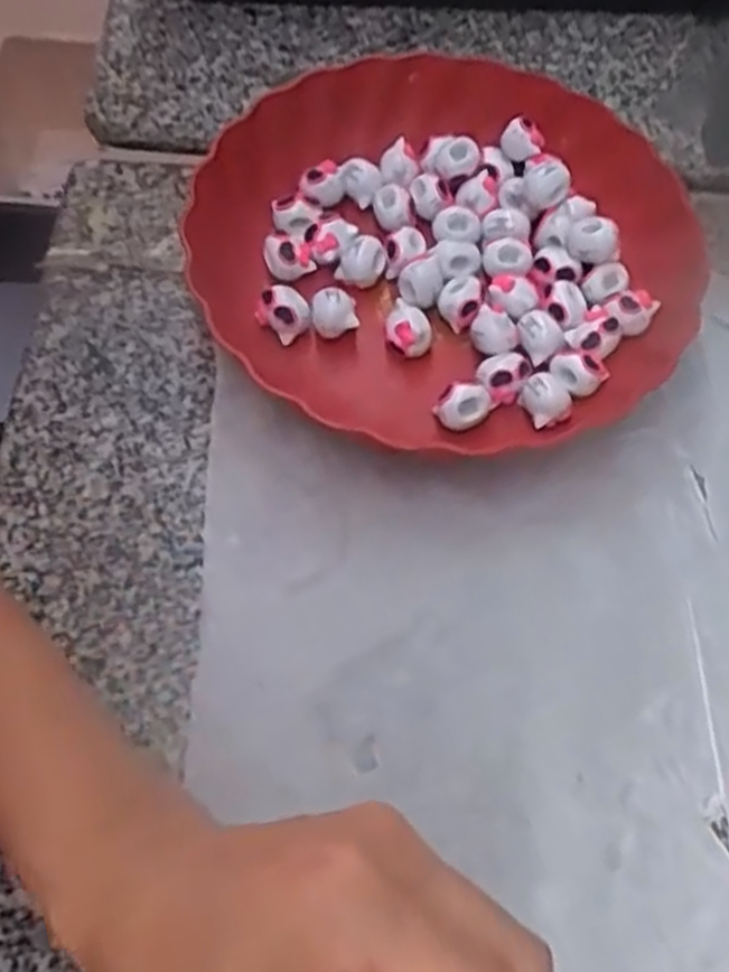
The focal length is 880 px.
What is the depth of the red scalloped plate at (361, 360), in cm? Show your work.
Endpoints: (184, 253), (708, 253)
True size ≈ 26.3 cm
Apparent size = 708 − 184 = 524 px
Distance = focal length × true size / apparent size = 880 × 26.3 / 524 = 44.2 cm
